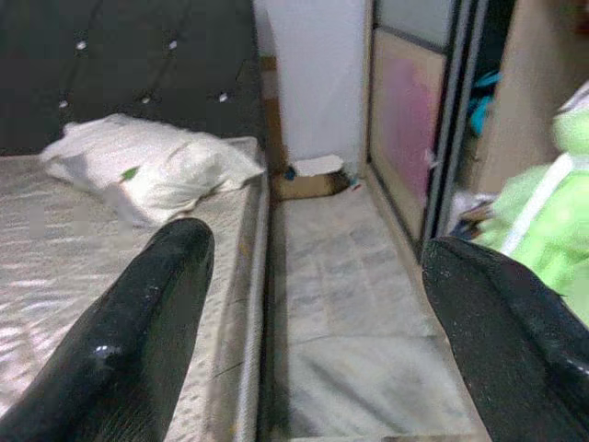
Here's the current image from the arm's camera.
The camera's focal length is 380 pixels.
Q: Could you estimate how far the spot at 325,312 is from the camera? (Unit: centimetres) Leave out the unit.
A: 118.0
Q: is the camera less than 40cm away from the spot at 481,78
A: no
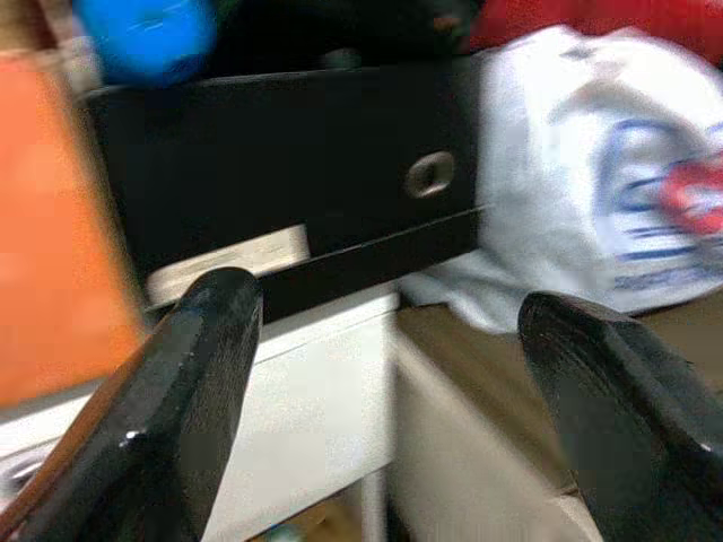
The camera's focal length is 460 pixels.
Q: Could you estimate how far the spot at 510,293 is from the camera? (Unit: centimetres) Leave out the unit.
A: 36.1
Q: is the camera less than 82cm away from the spot at 613,149
A: yes
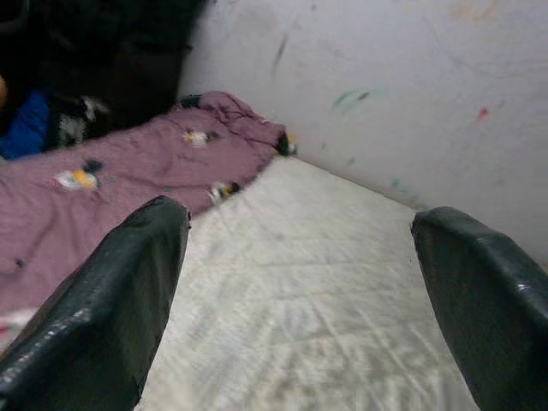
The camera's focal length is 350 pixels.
Q: Could you estimate how far the spot at 384,360 is from the camera? (Unit: centimetres) Leave out the unit.
A: 62.8
Q: is the camera less than 30cm away from the spot at 299,265
A: no
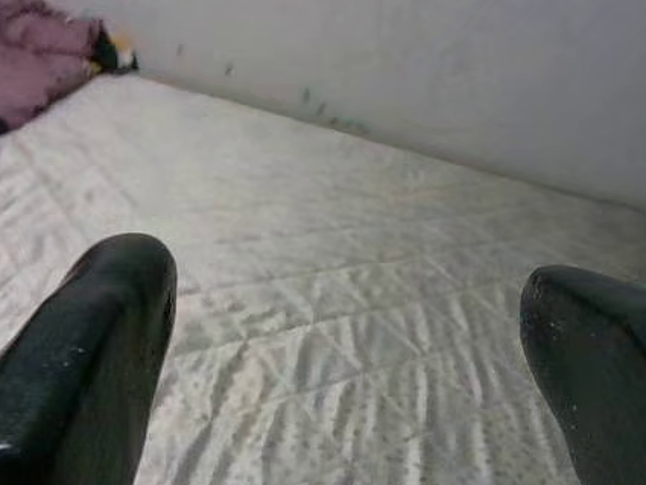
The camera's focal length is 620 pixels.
Q: Could you estimate how far the spot at 313,218 is from the camera? (Unit: centimetres) Leave out the unit.
A: 101.9
Q: is the camera less than 4cm away from the spot at 575,364
A: no
